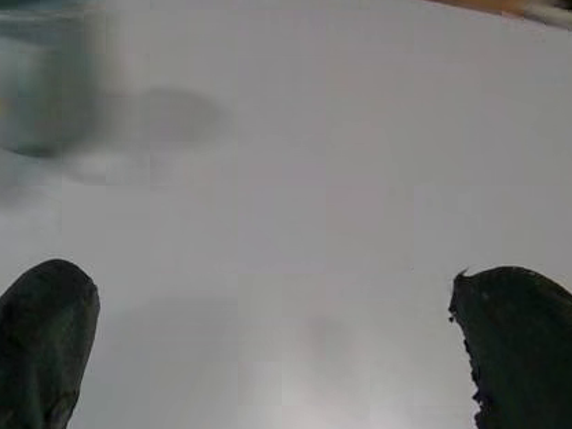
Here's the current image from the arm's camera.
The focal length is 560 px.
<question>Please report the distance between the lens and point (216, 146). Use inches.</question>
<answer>13.0 in</answer>
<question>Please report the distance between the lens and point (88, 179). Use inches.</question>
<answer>11.7 in</answer>
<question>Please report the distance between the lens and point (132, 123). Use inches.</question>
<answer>13.8 in</answer>
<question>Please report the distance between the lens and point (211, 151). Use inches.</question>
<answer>12.9 in</answer>
